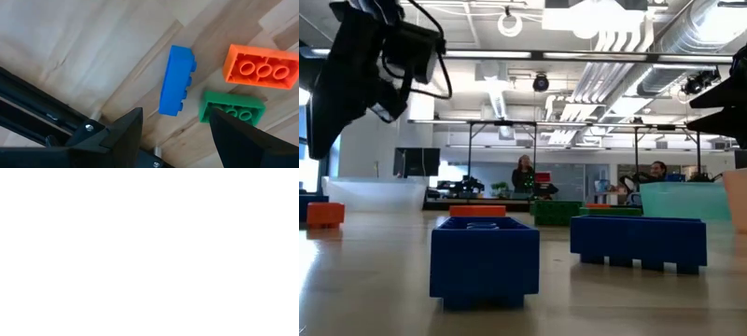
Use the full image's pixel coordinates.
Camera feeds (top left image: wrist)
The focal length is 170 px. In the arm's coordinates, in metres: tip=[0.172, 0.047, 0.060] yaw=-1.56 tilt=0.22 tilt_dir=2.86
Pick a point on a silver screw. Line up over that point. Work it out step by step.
Silver screw: pixel (90, 128)
Going straight down, the gripper lands at: (178, 73)
Gap right in the picture ≈ -0.104 m
Gap up in the picture ≈ -0.072 m
Picture right, in the arm's axes = (cos(yaw), sin(yaw)) = (cos(-1.56), sin(-1.56)) = (0.011, -1.000)
Picture up, in the arm's axes = (-sin(yaw), cos(yaw)) = (1.000, 0.011)
Move = gap right × picture right + gap up × picture up = -0.104 × (0.011, -1.000) + (-0.072) × (1.000, 0.011) = (-0.073, 0.103) m
Goal = tip + move = (0.172, 0.047) + (-0.073, 0.103) = (0.099, 0.150) m
Length of the move = √((-0.073)² + 0.103²) = 0.126 m
Lined up before moving (within 0.02 m)? 0.126 ≥ 0.02, so no
